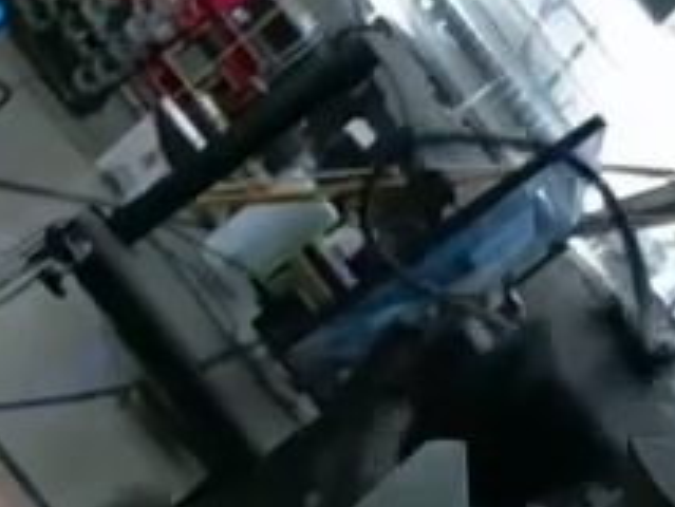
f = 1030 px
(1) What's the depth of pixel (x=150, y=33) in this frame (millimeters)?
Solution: Looks like 4775 mm.
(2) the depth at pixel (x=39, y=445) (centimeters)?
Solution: Pixel (x=39, y=445) sits about 318.1 cm away.
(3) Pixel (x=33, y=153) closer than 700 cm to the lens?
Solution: yes
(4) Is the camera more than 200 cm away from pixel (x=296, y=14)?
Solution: yes
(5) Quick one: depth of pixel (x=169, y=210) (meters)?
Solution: Approximately 1.371 m.
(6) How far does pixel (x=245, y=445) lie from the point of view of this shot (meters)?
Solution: It's about 1.235 m away.
